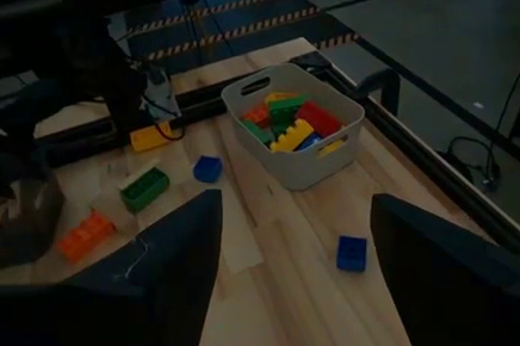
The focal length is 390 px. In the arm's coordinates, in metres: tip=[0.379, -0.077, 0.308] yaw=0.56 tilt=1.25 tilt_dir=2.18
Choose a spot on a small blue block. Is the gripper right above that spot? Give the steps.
Small blue block: pixel (352, 245)
Where the gripper would land: below the image
Error right in the image ~ 0.048 m
Error up in the image ~ 0.189 m
Image right, in the arm's axes = (cos(yaw), sin(yaw)) = (cos(0.56), sin(0.56)) = (0.847, 0.531)
Image up, in the arm's axes = (-sin(yaw), cos(yaw)) = (-0.531, 0.847)
Move = error right * image right + error up * image up = 0.048 * (0.847, 0.531) + 0.189 * (-0.531, 0.847) = (-0.060, 0.186) m
Target = tip + move = (0.379, -0.077) + (-0.060, 0.186) = (0.319, 0.109) m
Length of the move = sqrt((-0.060)**2 + 0.186**2) = 0.195 m
Lined up (within 0.02 m)? 0.195 >= 0.02, so no
